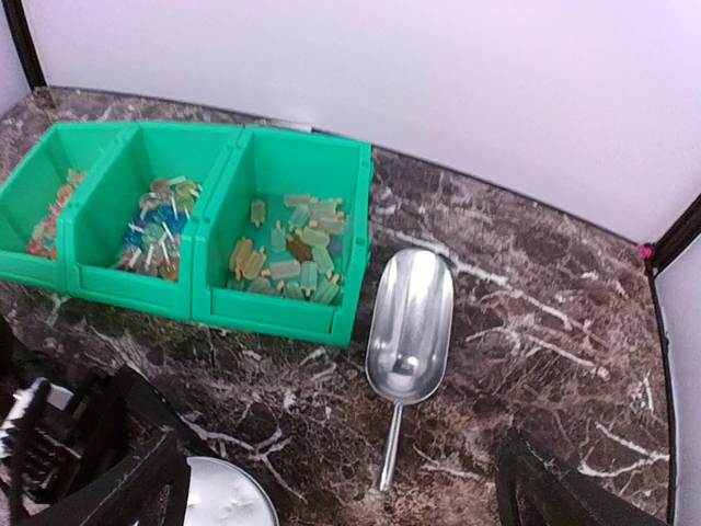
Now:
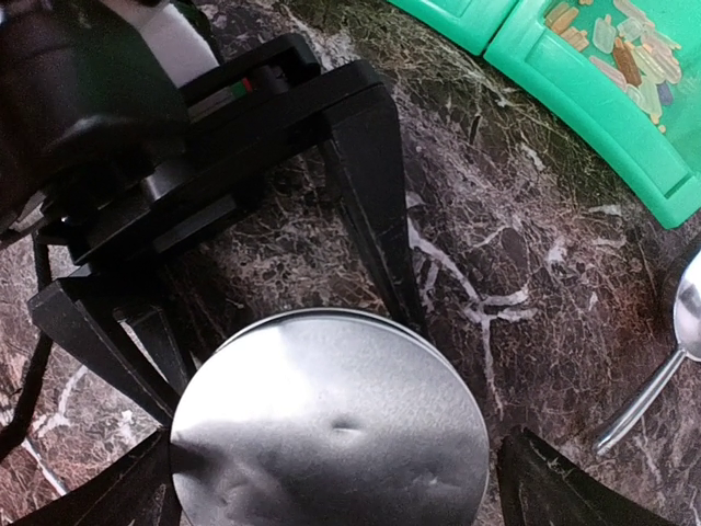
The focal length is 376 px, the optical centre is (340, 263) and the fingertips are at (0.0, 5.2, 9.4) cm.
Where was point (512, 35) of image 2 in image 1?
[198, 304]
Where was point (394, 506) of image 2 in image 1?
out of view
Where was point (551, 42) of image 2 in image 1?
[217, 296]
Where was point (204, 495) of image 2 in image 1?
out of view
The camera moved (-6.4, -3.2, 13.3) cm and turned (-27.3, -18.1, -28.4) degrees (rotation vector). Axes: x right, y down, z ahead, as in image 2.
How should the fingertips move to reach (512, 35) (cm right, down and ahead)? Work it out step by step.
Same point in image 1: (198, 304)
Lens distortion: too large to triangulate
Depth by eye ≈ 12.3 cm
Right of the camera ≈ 7.0 cm
Down from the camera ≈ -9.3 cm
From the fingertips = (right, down, depth) - fingertips = (7.0, -9.3, 12.3) - (0.0, 5.2, 9.4) = (7.0, -14.5, 2.9) cm
Between the fingers? no
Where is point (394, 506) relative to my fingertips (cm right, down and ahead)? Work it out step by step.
Same point in image 1: out of view, so can't triangulate
Depth by eye ≈ 7.8 cm
Right of the camera ≈ 1.3 cm
Down from the camera ≈ 5.9 cm
From the fingertips = (right, down, depth) - fingertips = (1.3, 5.9, 7.8) - (0.0, 5.2, 9.4) = (1.3, 0.7, -1.6) cm
Between the fingers? yes
